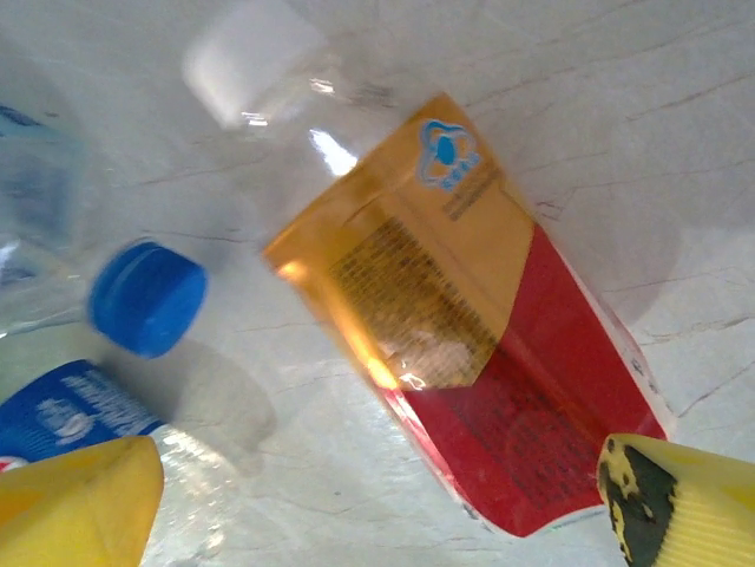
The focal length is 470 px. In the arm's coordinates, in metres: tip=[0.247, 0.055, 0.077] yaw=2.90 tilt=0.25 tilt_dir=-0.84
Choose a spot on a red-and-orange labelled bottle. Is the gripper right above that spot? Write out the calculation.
Red-and-orange labelled bottle: pixel (460, 344)
Spot straight below the gripper: (418, 329)
Error right in the image ≈ 0.015 m
Error up in the image ≈ 0.022 m (measured in the arm's xy plane; from this camera angle, the point appears below the landing spot)
Image right, in the arm's axes = (cos(yaw), sin(yaw)) = (cos(2.90), sin(2.90)) = (-0.971, 0.239)
Image up, in the arm's axes = (-sin(yaw), cos(yaw)) = (-0.239, -0.971)
Move = error right × image right + error up × image up = 0.015 × (-0.971, 0.239) + 0.022 × (-0.239, -0.971) = (-0.020, -0.018) m
New position = tip + move = (0.247, 0.055) + (-0.020, -0.018) = (0.227, 0.037) m
Distance to move = √((-0.020)² + (-0.018)²) = 0.027 m
Lined up (within 0.02 m)? 0.027 ≥ 0.02, so no
